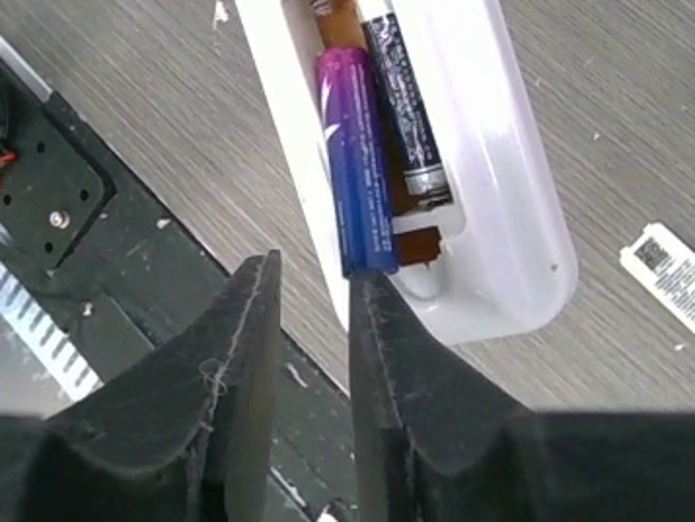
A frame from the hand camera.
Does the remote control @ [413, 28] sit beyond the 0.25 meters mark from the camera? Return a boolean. false
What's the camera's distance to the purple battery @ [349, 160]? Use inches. Approximately 6.0 inches.
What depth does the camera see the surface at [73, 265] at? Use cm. 47.9 centimeters from the camera.
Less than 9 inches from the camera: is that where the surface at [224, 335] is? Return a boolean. true
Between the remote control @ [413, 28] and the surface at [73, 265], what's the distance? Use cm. 37.4 centimeters or so.
